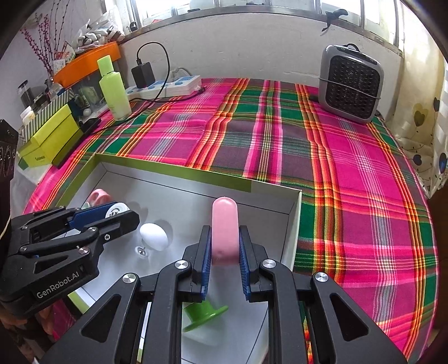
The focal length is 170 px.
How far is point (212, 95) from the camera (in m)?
0.317
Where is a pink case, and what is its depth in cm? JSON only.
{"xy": [224, 211], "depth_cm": 12.0}
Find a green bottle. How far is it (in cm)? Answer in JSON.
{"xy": [111, 84], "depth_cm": 24.6}
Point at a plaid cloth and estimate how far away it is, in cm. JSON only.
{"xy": [366, 231], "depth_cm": 11.9}
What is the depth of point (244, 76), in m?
0.431
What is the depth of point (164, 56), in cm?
41.9
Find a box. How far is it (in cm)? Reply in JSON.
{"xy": [175, 197], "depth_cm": 16.4}
